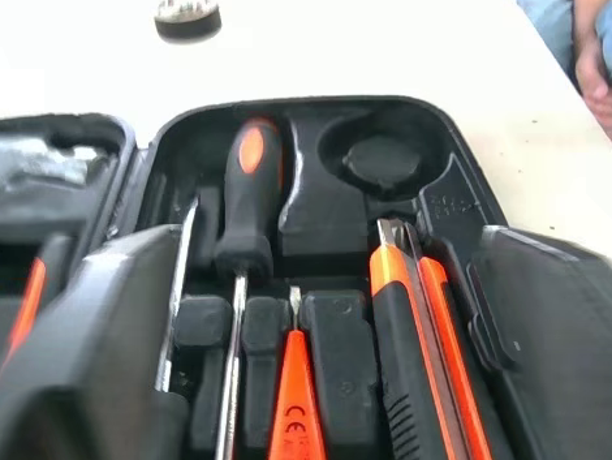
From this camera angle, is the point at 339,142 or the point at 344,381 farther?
the point at 339,142

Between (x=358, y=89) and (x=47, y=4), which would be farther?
(x=47, y=4)

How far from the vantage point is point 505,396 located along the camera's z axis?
0.15m

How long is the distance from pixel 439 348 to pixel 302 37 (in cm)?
26.2

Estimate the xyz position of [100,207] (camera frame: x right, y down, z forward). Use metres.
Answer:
(-0.084, -0.009, 0.207)

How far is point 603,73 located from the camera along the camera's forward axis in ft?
2.53

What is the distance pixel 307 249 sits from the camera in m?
0.20

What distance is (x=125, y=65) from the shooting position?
13.49 inches

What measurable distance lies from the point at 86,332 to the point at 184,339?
0.348ft

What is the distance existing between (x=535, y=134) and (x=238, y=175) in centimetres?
15.8

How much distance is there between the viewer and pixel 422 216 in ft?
0.67

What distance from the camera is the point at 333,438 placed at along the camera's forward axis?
0.15m

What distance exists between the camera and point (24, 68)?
0.35m

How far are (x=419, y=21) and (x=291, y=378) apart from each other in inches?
11.53

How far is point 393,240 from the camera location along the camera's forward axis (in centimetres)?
19.7

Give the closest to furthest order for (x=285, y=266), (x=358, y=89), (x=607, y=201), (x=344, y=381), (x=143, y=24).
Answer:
(x=344, y=381) < (x=285, y=266) < (x=607, y=201) < (x=358, y=89) < (x=143, y=24)

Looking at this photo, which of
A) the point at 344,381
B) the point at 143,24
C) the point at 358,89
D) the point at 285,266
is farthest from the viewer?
the point at 143,24

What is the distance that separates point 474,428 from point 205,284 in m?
0.10

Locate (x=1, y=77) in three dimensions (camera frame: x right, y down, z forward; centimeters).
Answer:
(-20.9, -10.5, 34.4)

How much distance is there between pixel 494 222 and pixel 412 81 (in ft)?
0.48

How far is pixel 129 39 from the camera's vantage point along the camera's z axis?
368 millimetres

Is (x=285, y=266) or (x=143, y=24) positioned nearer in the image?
(x=285, y=266)

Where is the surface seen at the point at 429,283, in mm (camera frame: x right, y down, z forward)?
(42, 18, 180)
